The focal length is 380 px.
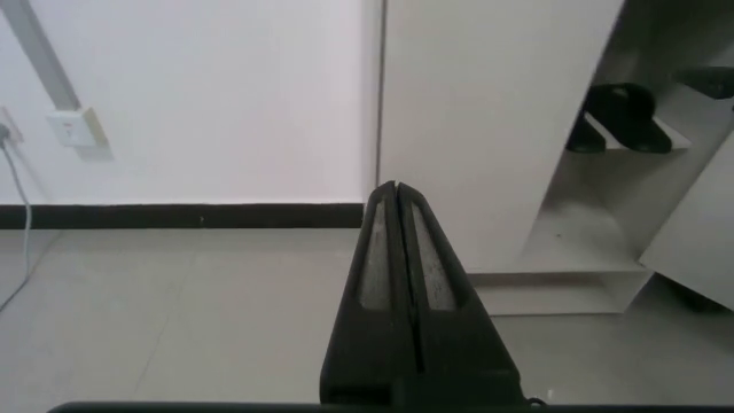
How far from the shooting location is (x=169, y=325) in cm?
63.0

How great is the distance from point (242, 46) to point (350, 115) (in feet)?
0.68

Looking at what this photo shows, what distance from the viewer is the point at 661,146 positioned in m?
0.49

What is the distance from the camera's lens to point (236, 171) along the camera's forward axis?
72.1 centimetres

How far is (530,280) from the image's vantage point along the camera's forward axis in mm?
698

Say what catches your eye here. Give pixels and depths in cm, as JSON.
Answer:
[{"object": "floor", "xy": [172, 310], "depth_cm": 65.2}, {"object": "black slippers", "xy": [625, 115], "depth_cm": 54.1}]

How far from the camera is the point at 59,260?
72.2 centimetres

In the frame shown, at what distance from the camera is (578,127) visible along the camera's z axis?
50.9cm

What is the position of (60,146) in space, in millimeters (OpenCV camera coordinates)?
(-554, -117, 674)

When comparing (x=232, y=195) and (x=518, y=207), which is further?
(x=232, y=195)

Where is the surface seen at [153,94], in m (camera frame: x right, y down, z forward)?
(-0.359, -0.197, 0.630)

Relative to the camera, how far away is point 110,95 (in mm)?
628

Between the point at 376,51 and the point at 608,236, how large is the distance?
20.20 inches

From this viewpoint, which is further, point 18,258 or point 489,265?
point 18,258

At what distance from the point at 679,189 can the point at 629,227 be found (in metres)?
0.12

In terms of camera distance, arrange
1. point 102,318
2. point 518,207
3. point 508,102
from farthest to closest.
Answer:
point 102,318 > point 518,207 > point 508,102

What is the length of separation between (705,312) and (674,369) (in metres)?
0.17

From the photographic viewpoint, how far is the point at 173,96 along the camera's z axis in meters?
0.63
